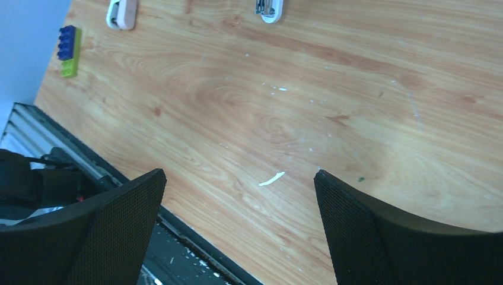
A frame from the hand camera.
Q: What direction, left or right, puts the gripper in line with the thin white scrap at (278, 175)? Reply in plain English.
A: I'm going with right.
Q: Along the tool's pointing axis, how far past the tip is the thin white scrap at (278, 175) in millimeters? Reply in plain English.
A: Roughly 79 millimetres.
